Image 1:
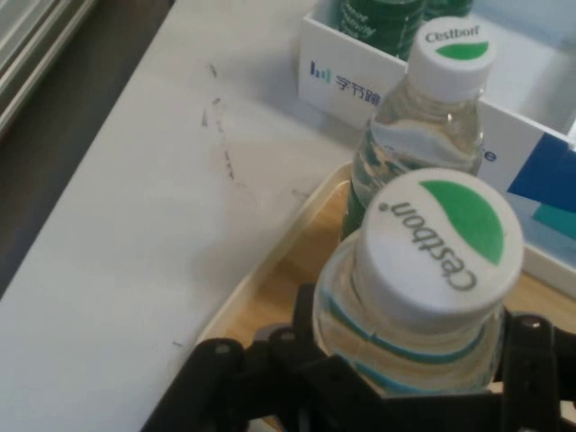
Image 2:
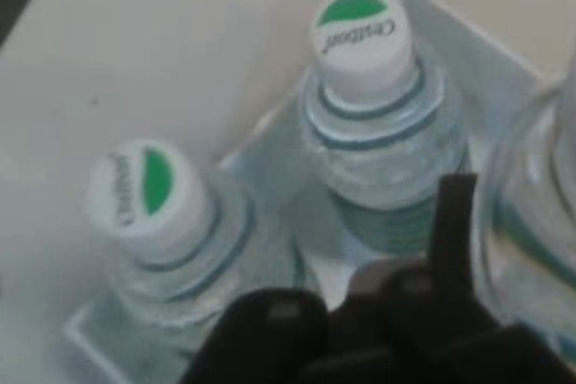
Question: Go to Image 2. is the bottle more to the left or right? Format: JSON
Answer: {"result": "right"}

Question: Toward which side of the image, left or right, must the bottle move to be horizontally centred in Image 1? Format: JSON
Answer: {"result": "left"}

